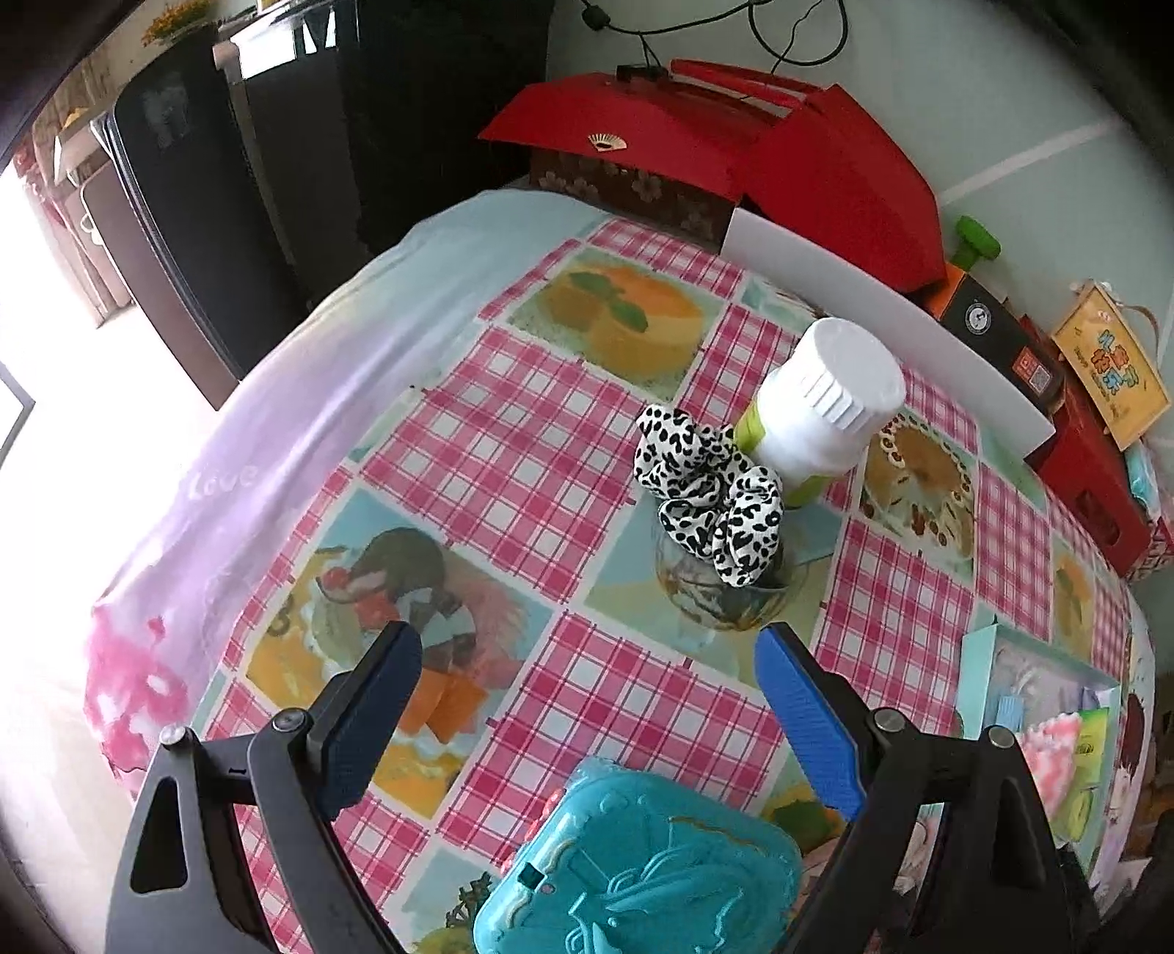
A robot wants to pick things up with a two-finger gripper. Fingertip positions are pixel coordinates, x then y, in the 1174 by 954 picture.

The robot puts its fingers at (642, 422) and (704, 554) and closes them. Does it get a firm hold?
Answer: No

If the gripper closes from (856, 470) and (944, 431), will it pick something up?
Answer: No

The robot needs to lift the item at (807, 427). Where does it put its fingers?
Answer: [[783, 342], [861, 476]]

